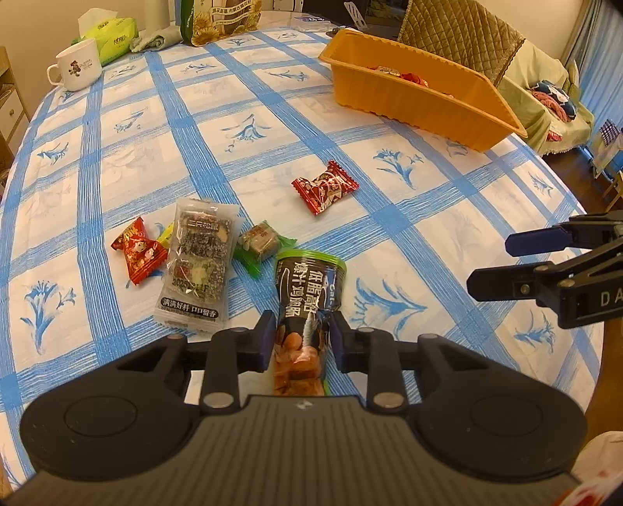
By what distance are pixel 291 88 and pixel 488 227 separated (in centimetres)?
29.9

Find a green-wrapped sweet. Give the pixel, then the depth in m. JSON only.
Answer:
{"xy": [261, 243], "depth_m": 0.193}

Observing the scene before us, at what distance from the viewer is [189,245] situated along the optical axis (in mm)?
169

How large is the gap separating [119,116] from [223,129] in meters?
0.160

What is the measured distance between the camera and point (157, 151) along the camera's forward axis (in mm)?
259

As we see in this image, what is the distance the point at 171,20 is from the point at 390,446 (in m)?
0.898

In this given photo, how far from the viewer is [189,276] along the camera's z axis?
16.4cm

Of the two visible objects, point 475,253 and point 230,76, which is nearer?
point 475,253

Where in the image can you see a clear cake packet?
(198, 268)

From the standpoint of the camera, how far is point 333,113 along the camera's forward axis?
12.72 inches

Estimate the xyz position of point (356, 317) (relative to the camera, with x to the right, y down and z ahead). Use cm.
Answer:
(3.5, 4.7, 18.6)

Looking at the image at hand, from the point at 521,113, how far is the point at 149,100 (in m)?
1.998

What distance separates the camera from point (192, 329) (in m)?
0.163

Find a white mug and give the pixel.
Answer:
(78, 65)

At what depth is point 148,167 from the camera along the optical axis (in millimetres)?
245

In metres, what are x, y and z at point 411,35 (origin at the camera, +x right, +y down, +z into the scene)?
(0.386, -0.758, 0.787)

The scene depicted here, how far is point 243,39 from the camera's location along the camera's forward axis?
481 millimetres

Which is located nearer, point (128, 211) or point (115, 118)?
point (128, 211)

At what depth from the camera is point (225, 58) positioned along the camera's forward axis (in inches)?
16.09

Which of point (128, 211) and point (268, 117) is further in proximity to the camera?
point (268, 117)
